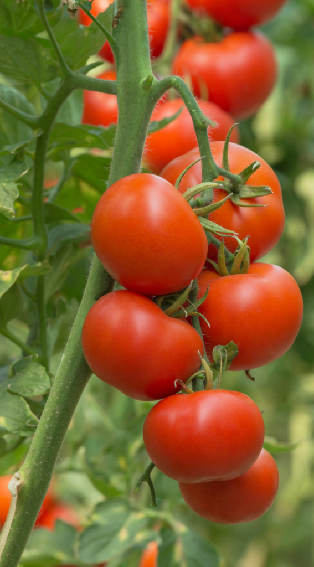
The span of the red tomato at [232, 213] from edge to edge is 7 centimeters.
